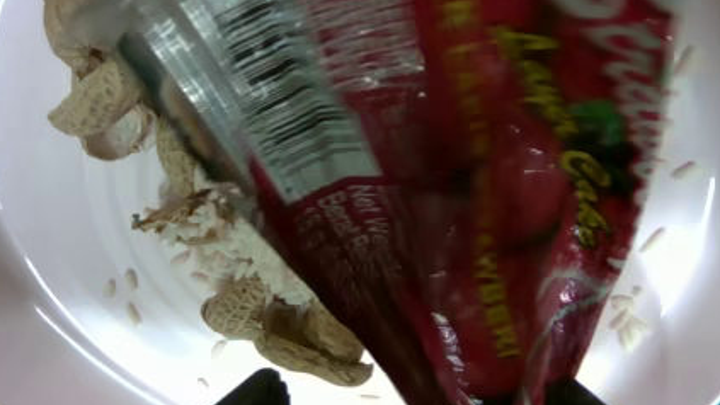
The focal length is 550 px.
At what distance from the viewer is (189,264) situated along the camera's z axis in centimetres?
12.9

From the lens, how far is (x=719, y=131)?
10.2 cm

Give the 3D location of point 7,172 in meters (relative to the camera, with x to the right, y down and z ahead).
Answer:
(-0.074, -0.006, 0.125)

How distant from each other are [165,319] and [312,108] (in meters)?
0.086

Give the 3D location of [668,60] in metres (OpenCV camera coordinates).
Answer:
(0.058, -0.027, 0.098)

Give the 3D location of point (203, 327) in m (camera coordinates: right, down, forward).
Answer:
(-0.038, 0.031, 0.141)

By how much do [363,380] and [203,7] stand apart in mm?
82

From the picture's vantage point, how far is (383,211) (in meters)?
0.081

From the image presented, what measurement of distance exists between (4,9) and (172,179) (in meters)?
0.042

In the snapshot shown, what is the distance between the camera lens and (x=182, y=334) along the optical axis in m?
0.144

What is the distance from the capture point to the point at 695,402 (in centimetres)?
11.8

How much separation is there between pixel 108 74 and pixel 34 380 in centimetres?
8.9

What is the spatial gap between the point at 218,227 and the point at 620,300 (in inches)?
3.62

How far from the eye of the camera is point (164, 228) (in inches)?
4.85

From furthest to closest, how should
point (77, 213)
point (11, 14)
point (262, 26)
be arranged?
point (77, 213)
point (11, 14)
point (262, 26)

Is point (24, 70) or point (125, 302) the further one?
point (125, 302)

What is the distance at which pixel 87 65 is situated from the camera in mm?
92

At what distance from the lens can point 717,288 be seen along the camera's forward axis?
0.113 meters

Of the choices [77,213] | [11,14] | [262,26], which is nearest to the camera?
[262,26]

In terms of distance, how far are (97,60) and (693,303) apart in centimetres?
12.8

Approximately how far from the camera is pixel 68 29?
0.091 metres

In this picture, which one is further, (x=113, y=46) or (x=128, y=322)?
(x=128, y=322)

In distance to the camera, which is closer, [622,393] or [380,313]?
[380,313]
